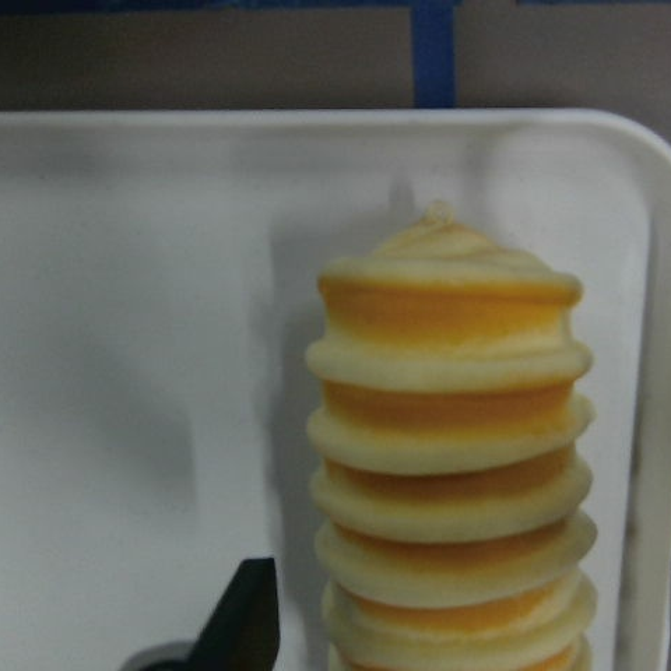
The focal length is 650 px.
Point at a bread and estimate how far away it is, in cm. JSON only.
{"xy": [448, 448], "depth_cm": 12.8}
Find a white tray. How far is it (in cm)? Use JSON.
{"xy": [111, 350], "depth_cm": 16.4}
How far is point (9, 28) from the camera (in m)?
0.145
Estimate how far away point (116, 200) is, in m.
0.154
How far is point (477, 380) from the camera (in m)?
0.125
